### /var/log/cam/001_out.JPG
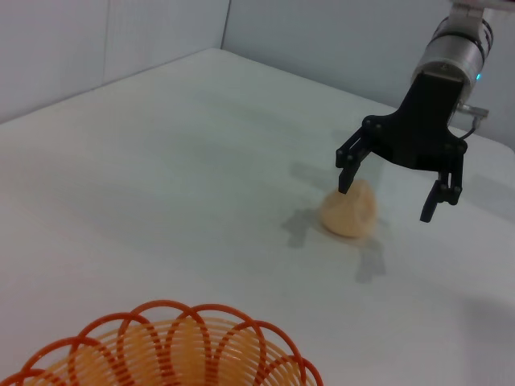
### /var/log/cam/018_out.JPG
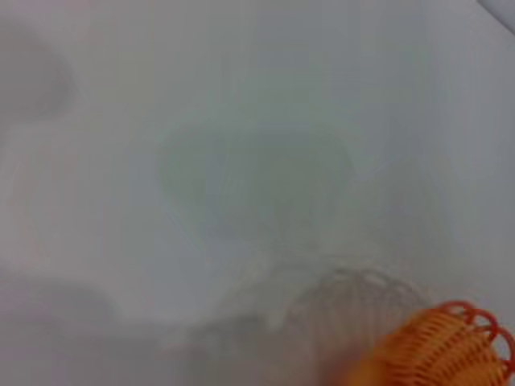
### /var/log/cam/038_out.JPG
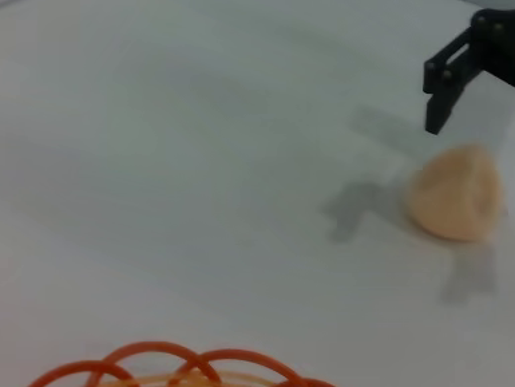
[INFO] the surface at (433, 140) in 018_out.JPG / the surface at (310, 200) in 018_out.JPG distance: 11.8 cm.
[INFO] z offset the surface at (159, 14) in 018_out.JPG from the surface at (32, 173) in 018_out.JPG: 3.5 cm.
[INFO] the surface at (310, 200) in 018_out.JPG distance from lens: 22.0 cm.
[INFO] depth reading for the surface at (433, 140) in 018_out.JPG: 29.7 cm.
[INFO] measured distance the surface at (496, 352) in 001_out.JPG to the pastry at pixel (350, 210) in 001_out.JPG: 15.9 cm.
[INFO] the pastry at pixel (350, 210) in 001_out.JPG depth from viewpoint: 44.7 cm.
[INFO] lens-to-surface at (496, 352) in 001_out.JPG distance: 36.4 cm.
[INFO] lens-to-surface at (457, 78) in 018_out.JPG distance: 32.7 cm.
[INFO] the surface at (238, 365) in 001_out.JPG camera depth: 28.3 cm.
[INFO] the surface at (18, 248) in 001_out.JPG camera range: 33.5 cm.
